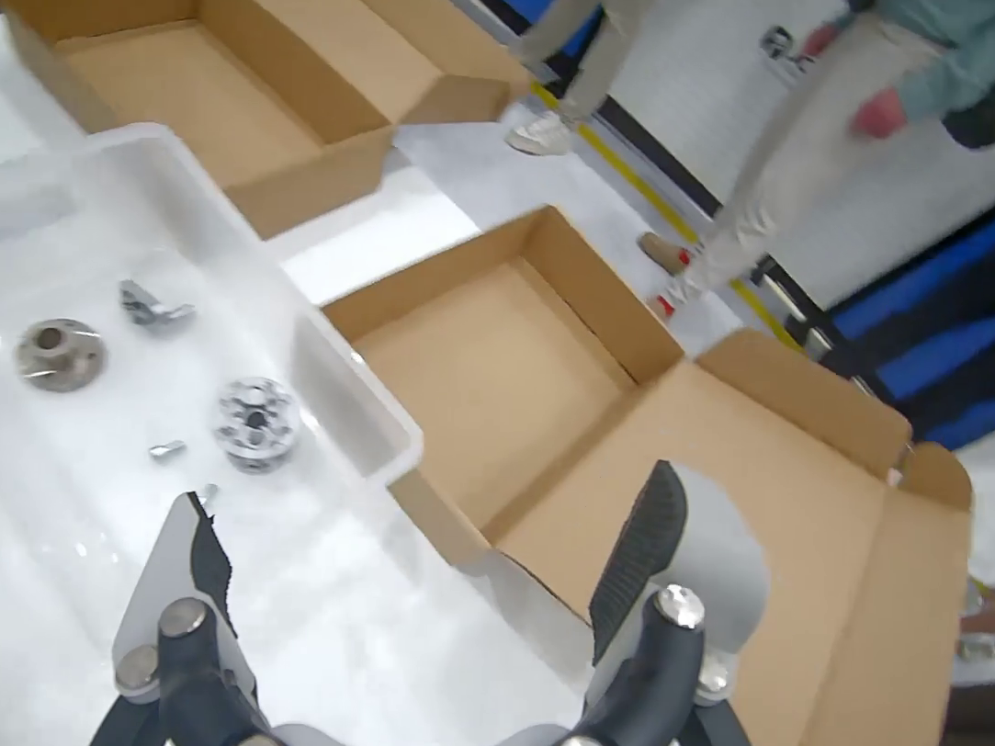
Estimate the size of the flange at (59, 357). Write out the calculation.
Actual span ≈ 5.2 cm
Endpoints: (41, 389), (80, 323)
Apparent span = √((80 - 41)² + (389 - 323)²) = 77 px
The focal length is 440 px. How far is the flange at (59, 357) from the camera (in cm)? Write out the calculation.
Depth = focal length · actual span / apparent span = 440 · 5.2 / 77 = 29.7 cm
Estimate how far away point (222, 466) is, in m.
0.32
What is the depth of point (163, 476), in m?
0.30
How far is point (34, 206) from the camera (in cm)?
26.7
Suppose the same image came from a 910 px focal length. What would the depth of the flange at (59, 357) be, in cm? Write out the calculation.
Depth = focal length · actual span / apparent span = 910 · 5.2 / 77 = 61.5 cm
